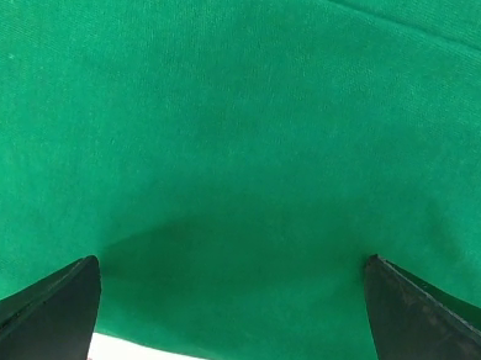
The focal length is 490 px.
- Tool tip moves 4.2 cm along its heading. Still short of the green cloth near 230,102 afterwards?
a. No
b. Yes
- a
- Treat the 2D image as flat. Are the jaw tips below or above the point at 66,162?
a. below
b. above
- a
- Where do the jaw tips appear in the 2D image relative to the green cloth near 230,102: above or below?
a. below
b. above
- a
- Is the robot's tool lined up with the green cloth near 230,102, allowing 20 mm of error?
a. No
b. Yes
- a
